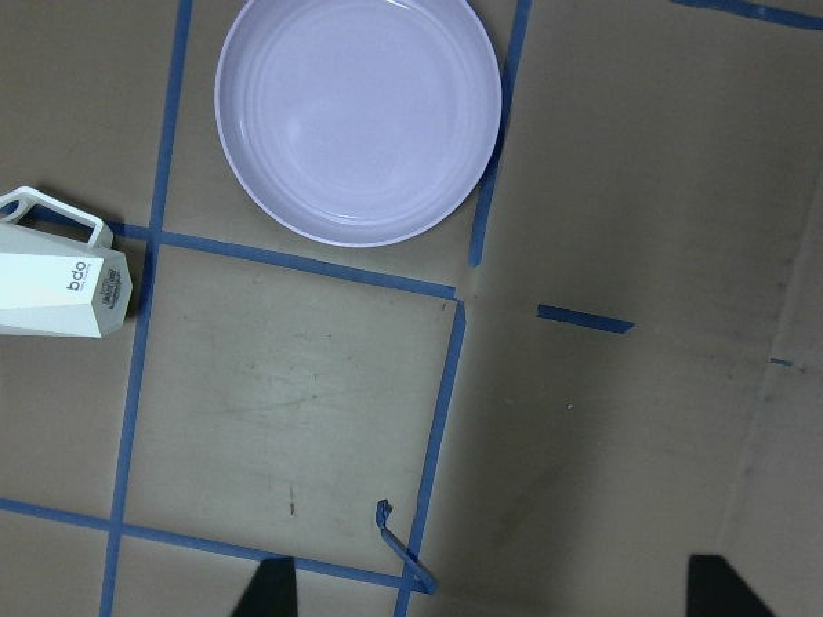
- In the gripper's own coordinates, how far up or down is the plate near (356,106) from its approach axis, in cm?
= up 18.9
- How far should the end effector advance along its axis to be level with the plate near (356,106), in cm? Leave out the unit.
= 32.3
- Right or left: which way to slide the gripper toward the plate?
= left
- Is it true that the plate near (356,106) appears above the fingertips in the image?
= yes
